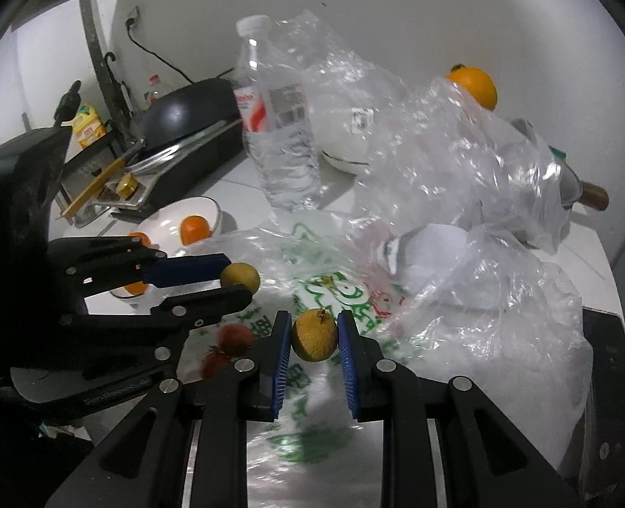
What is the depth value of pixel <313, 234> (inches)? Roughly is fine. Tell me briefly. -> Maybe 9 in.
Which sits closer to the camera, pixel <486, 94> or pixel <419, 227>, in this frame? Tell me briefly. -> Pixel <419, 227> is nearer the lens.
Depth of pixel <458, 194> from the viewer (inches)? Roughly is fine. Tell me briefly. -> Around 5 in.
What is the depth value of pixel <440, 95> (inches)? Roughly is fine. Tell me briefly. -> It's 5 in away.
